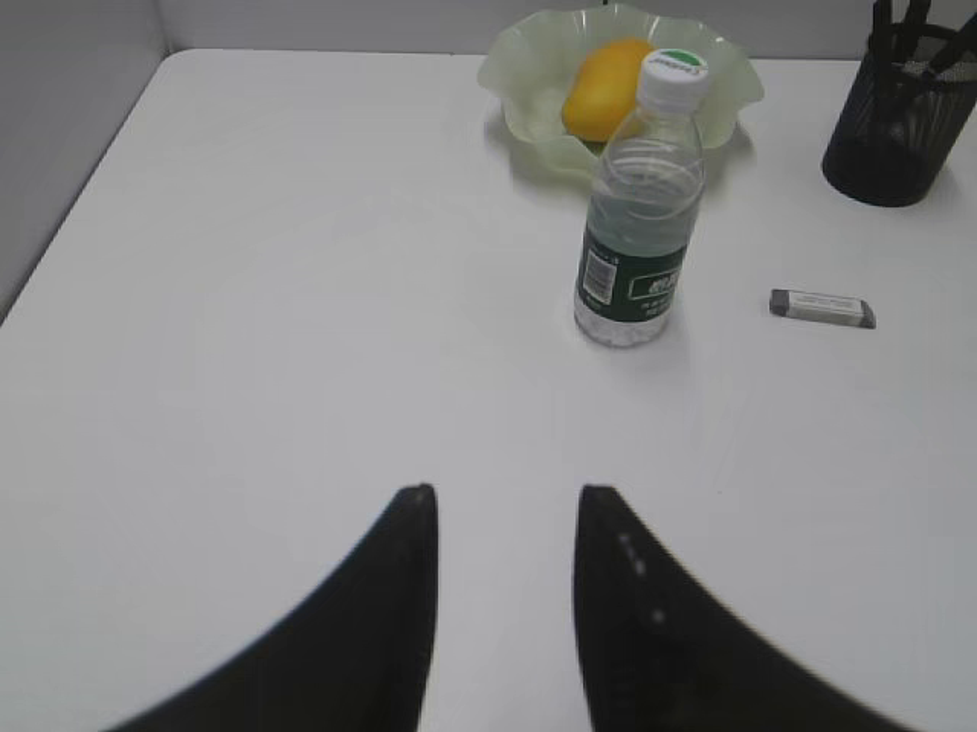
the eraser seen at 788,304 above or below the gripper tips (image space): above
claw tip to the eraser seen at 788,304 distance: 40.0 centimetres
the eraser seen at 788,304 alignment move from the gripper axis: right by 18.2 centimetres / down by 7.2 centimetres
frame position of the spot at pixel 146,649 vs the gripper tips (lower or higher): lower
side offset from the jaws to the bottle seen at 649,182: right by 7.6 centimetres
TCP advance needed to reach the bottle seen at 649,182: 27.9 centimetres
